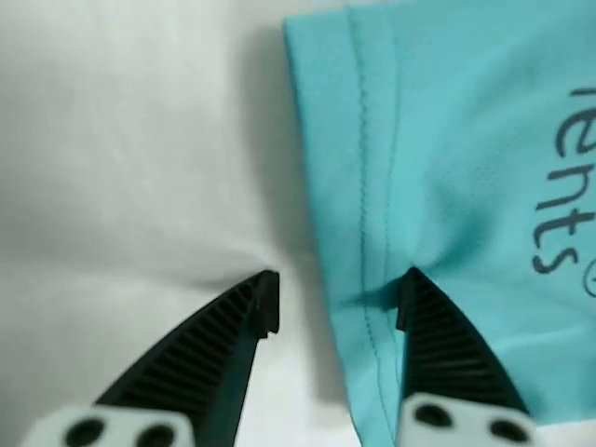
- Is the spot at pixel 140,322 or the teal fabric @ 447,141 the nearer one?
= teal fabric @ 447,141
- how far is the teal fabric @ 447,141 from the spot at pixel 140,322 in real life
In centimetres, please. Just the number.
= 11.0
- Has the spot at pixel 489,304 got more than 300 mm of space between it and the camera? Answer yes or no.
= no
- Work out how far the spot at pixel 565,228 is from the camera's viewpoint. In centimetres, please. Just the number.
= 13.2
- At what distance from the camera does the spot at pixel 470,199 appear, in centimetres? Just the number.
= 12.1
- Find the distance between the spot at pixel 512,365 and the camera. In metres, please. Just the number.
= 0.151
